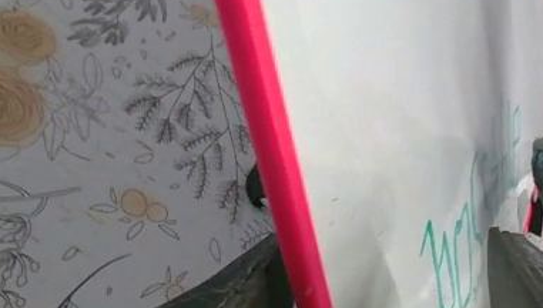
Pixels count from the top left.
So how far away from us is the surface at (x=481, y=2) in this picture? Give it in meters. 0.229 meters
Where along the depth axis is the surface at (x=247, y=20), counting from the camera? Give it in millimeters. 95 millimeters
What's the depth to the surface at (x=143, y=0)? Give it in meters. 0.344 meters
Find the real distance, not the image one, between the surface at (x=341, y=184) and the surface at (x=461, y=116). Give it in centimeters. 10.2 centimeters
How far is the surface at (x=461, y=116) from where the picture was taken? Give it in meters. 0.210 meters
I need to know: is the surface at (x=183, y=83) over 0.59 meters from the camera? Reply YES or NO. NO
